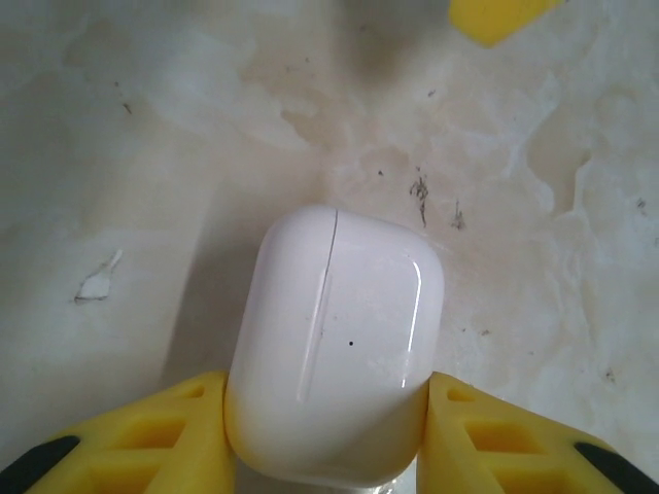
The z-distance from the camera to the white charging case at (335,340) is 0.080 m.
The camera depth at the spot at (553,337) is 0.138 m.
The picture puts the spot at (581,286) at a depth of 0.146 m.
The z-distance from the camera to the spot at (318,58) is 0.138 m.
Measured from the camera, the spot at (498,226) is 0.142 m away.
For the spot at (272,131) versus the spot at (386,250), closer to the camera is the spot at (386,250).
